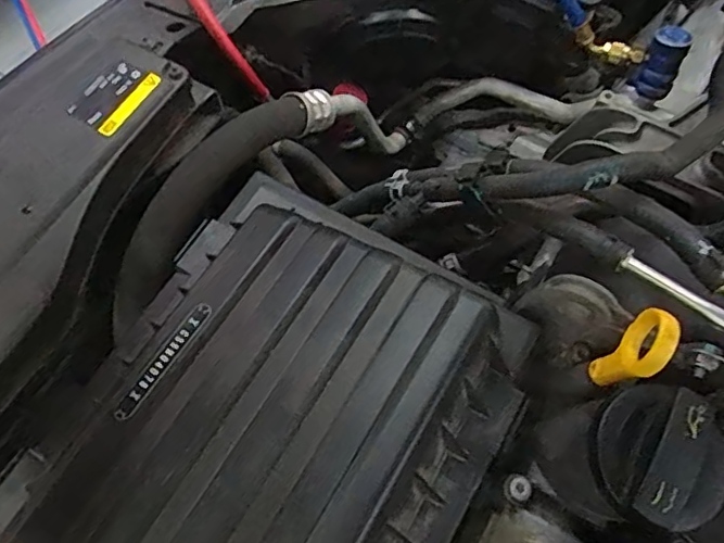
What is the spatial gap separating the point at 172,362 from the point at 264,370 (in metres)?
0.05

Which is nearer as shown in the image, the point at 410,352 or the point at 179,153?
the point at 410,352

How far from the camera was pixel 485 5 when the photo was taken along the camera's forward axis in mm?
498

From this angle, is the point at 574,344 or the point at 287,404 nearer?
the point at 287,404

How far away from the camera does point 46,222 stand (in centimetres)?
36.6

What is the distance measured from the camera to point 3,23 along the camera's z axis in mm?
1320

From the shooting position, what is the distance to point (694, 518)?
0.847 feet

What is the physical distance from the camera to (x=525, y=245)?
1.628ft

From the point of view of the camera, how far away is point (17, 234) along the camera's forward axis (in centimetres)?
36.6

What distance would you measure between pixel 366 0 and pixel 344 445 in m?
0.38

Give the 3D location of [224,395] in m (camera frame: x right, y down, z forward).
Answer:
(-0.066, 0.059, 0.288)

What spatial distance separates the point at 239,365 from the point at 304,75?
326mm

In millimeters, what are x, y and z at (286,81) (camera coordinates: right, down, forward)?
(-67, -167, 534)

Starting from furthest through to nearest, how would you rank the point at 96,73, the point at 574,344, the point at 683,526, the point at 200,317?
the point at 96,73, the point at 574,344, the point at 200,317, the point at 683,526

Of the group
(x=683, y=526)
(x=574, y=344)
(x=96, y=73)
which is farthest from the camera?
(x=96, y=73)

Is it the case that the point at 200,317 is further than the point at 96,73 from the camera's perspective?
No

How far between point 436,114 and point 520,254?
0.610ft

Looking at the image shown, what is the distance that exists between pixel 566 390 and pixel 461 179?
136 mm

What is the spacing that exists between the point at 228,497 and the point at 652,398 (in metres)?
0.20

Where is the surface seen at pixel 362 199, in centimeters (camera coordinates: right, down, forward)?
(0.0, -5.2, 43.3)

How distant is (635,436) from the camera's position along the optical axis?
0.27m

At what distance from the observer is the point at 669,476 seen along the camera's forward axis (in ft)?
0.85

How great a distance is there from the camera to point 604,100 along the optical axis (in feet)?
1.60
